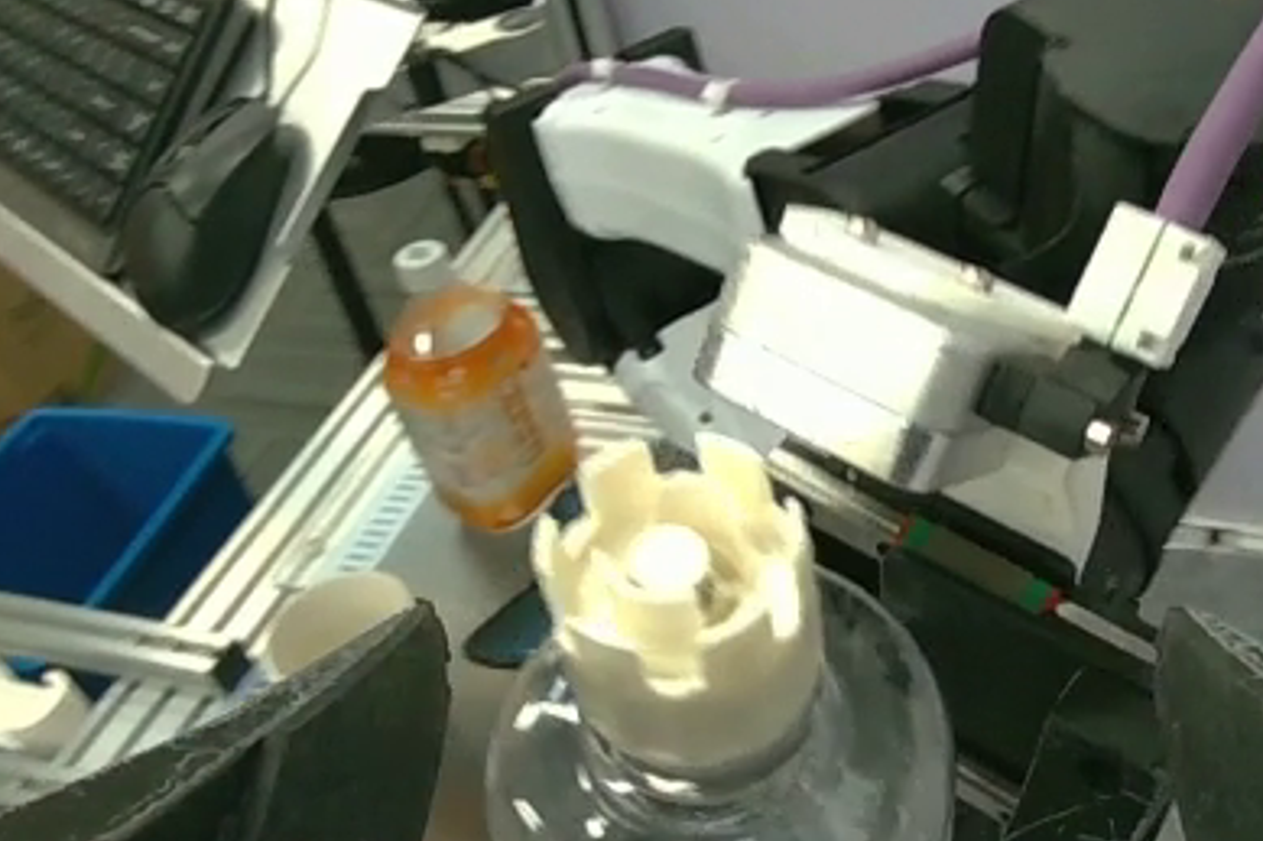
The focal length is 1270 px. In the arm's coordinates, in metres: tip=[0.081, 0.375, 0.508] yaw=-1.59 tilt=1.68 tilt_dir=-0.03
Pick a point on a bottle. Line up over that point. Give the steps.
Bottle: at (719, 761)
Where the gripper would land: (802, 647)
Offset right in the image: about -0.012 m
Offset up in the image: about -0.007 m
Image right, in the arm's axes = (cos(yaw), sin(yaw)) = (cos(-1.59), sin(-1.59)) = (-0.019, -1.000)
Image up, in the arm's axes = (-sin(yaw), cos(yaw)) = (1.000, -0.019)
Move = offset right * image right + offset up * image up = -0.012 * (-0.019, -1.000) + (-0.007) * (1.000, -0.019) = (-0.007, 0.012) m
Target = tip + move = (0.081, 0.375) + (-0.007, 0.012) = (0.074, 0.387) m
Distance to move = sqrt((-0.007)^2 + 0.012^2) = 0.014 m
Lined up to begin with (within 0.02 m)? 0.014 < 0.02, so yes
